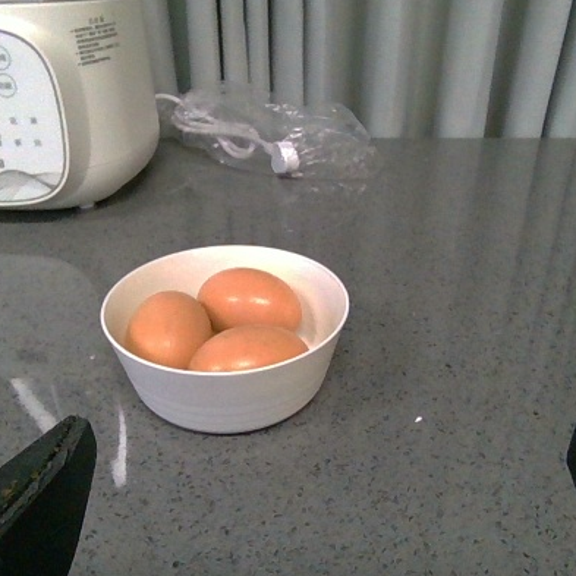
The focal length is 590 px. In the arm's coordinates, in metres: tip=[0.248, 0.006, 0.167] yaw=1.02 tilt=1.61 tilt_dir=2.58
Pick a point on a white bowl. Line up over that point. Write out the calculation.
White bowl: pixel (245, 400)
Where the gripper would land: below the picture
Error right in the picture ~ -0.022 m
Error up in the picture ~ 0.119 m
Picture right, in the arm's axes = (cos(yaw), sin(yaw)) = (cos(1.02), sin(1.02)) = (0.523, 0.852)
Picture up, in the arm's axes = (-sin(yaw), cos(yaw)) = (-0.852, 0.523)
Move = error right * picture right + error up * picture up = -0.022 * (0.523, 0.852) + 0.119 * (-0.852, 0.523) = (-0.113, 0.043) m
Goal = tip + move = (0.248, 0.006) + (-0.113, 0.043) = (0.135, 0.049) m
Distance to move = sqrt((-0.113)**2 + 0.043**2) = 0.121 m
Lined up before moving (within 0.02 m)? 0.121 >= 0.02, so no
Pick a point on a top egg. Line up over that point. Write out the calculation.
Top egg: pixel (238, 295)
Where the gripper would land: below the picture
Error right in the picture ~ -0.028 m
Error up in the picture ~ 0.188 m
Picture right, in the arm's axes = (cos(yaw), sin(yaw)) = (cos(1.02), sin(1.02)) = (0.523, 0.852)
Picture up, in the arm's axes = (-sin(yaw), cos(yaw)) = (-0.852, 0.523)
Move = error right * picture right + error up * picture up = -0.028 * (0.523, 0.852) + 0.188 * (-0.852, 0.523) = (-0.175, 0.074) m
Goal = tip + move = (0.248, 0.006) + (-0.175, 0.074) = (0.073, 0.080) m
Distance to move = sqrt((-0.175)**2 + 0.074**2) = 0.190 m
Lined up before moving (within 0.02 m)? 0.190 >= 0.02, so no
